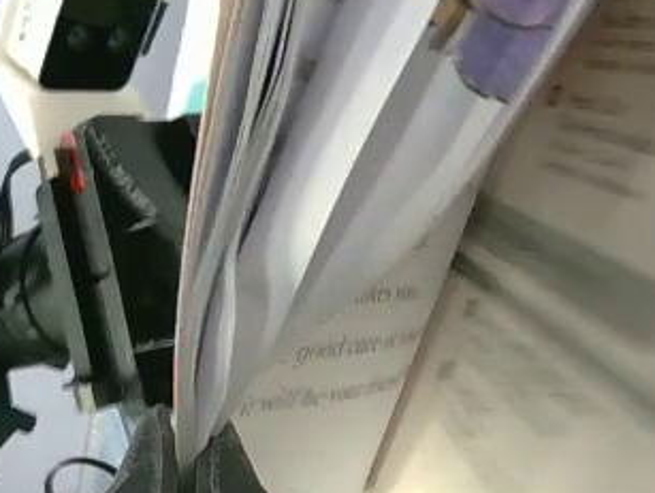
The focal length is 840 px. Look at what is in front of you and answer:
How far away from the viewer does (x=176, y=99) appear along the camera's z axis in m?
0.613

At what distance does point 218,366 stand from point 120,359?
131 millimetres

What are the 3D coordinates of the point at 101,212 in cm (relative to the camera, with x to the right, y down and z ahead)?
(-7.0, -1.1, 25.4)

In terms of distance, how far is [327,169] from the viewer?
0.456 ft

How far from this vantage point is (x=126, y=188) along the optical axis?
0.841ft

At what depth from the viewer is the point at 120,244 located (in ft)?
0.834

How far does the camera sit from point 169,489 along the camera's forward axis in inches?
4.05

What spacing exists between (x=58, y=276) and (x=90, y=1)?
9.2 centimetres

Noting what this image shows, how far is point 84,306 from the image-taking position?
25.9cm

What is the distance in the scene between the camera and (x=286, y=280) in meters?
0.141

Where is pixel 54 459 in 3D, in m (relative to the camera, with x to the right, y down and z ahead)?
(-0.288, 0.225, 0.838)

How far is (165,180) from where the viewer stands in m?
0.265

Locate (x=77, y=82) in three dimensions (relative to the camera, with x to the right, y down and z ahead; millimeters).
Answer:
(-87, -58, 288)

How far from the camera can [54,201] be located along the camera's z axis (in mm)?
262
